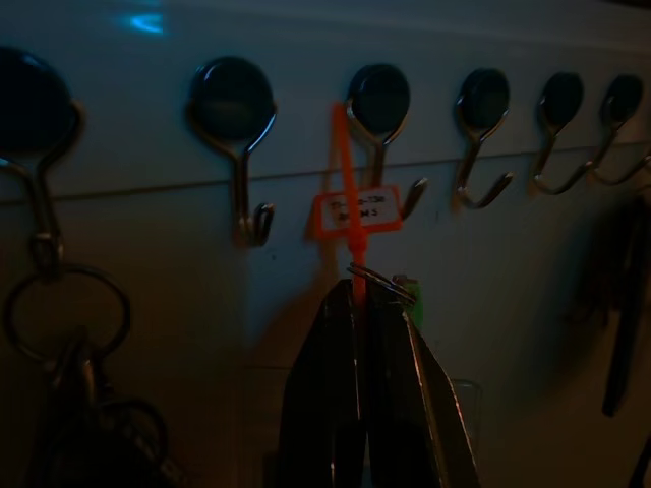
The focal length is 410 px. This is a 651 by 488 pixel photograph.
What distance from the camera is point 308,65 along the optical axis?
103mm

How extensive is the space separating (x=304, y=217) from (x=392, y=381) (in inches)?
2.25

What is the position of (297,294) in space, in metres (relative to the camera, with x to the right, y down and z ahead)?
(-0.009, 0.014, 0.123)

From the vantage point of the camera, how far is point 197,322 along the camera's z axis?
109mm

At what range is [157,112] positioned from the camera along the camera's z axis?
3.50 inches

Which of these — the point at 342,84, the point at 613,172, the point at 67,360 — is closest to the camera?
the point at 67,360

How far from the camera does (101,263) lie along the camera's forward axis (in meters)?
0.091

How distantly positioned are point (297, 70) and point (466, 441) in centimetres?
8.9

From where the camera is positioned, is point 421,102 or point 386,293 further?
point 421,102

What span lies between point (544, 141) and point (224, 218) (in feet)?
0.426

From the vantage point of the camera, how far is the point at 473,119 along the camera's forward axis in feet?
0.436

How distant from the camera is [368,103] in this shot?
11.2 centimetres

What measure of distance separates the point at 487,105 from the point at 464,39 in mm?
22

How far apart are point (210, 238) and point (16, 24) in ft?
0.180

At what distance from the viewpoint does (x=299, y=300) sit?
124 millimetres

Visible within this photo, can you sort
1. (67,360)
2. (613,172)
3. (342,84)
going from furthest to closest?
(613,172) → (342,84) → (67,360)

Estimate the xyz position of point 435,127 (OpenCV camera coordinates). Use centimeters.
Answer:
(3.4, -3.8, 13.1)

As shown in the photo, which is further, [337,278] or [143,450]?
[337,278]

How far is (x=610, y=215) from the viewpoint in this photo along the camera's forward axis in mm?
208

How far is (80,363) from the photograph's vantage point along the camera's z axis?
3.42 inches

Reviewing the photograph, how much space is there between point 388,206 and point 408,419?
0.206 feet

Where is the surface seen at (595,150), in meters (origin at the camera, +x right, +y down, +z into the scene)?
(0.118, -0.043, 0.182)

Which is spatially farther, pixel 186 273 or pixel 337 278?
pixel 337 278
